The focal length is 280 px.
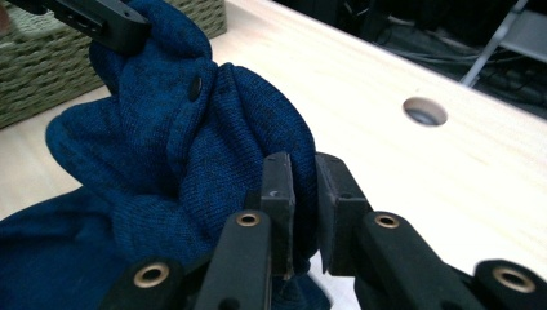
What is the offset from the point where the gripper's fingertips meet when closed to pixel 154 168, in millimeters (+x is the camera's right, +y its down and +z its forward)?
(-59, -1, 6)

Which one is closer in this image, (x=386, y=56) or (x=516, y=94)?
(x=386, y=56)

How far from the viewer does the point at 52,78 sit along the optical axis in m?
0.29

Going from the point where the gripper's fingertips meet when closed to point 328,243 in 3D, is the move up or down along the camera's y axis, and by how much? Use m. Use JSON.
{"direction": "down", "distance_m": 0.018}

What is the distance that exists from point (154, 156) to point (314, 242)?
72 mm

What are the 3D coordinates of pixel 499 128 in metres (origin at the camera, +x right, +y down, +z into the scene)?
(0.251, -0.029, 0.308)

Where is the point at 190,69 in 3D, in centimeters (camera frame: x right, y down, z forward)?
(-3.7, -3.8, 12.4)

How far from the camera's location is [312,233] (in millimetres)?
92

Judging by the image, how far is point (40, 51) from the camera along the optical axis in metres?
0.27

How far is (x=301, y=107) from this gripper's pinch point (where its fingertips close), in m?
0.21

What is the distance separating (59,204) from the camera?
0.20 metres

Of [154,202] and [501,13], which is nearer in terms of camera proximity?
[154,202]

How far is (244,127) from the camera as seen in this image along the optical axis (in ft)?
0.34

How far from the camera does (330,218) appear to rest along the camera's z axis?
0.248 ft

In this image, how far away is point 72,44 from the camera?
0.926ft

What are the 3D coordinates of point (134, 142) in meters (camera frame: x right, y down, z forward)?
(-0.055, -0.005, 0.112)

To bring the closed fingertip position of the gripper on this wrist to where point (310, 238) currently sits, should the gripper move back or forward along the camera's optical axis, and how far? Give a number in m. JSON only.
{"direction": "back", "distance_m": 0.020}

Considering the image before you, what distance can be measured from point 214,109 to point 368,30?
158.4 centimetres

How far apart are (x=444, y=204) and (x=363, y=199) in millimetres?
216

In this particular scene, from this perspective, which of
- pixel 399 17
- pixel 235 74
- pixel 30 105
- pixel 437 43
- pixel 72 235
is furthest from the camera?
pixel 399 17

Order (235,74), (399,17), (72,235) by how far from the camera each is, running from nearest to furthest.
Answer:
(235,74), (72,235), (399,17)

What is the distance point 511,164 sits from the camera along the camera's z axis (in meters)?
0.28

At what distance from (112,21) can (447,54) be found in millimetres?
1945

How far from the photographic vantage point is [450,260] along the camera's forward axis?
213mm

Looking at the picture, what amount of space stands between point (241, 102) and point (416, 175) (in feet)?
0.71

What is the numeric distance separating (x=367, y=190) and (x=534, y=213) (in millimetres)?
144

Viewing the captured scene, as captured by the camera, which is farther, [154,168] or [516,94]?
[516,94]
